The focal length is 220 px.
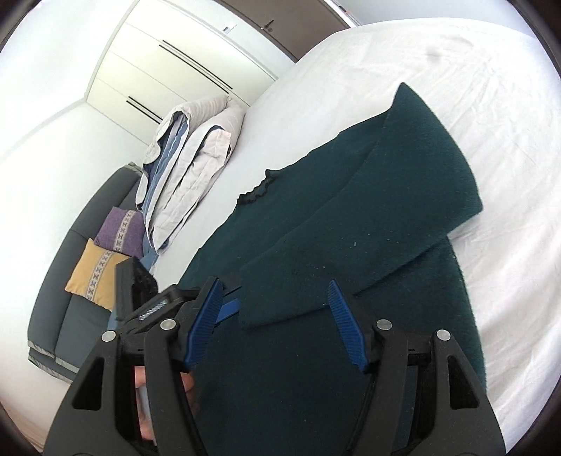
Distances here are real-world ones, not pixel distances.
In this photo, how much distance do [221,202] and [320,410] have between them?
0.589 metres

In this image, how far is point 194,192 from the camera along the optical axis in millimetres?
847

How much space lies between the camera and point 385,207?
0.183m

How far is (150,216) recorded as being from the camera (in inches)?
36.89

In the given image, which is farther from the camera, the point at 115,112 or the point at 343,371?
the point at 115,112

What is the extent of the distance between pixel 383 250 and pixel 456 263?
0.222 ft

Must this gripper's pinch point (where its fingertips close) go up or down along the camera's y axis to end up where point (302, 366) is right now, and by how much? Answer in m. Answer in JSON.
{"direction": "down", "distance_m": 0.097}

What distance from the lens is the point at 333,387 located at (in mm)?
140

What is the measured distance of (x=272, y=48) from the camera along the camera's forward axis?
1902 mm

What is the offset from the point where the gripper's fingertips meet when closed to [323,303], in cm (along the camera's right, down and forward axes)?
(4.6, 3.6, 6.5)

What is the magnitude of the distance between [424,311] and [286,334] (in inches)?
5.55

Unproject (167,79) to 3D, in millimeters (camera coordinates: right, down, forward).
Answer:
(-1143, -1585, 1725)

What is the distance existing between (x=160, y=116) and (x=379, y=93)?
2536 millimetres

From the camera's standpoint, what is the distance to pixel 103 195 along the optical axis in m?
1.419

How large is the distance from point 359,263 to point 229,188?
52.5 centimetres

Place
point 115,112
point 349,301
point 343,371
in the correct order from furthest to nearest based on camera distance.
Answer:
point 115,112, point 343,371, point 349,301

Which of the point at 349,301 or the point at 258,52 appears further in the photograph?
the point at 258,52

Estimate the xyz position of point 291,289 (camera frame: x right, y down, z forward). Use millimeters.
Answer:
(19, 69, 232)

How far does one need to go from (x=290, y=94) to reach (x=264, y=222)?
0.601 m

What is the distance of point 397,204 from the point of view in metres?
0.174

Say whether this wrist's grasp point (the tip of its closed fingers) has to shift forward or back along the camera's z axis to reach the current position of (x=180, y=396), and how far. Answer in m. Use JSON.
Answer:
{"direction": "back", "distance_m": 0.085}

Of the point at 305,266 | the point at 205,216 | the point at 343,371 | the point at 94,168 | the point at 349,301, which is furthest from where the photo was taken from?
the point at 94,168

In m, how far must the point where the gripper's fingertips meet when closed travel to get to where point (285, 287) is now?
0.115

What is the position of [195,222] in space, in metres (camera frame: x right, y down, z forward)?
(-0.285, -0.016, 0.756)

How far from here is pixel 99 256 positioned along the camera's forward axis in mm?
1085

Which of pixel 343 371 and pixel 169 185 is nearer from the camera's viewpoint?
pixel 343 371

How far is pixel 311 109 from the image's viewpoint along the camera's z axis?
0.474 m
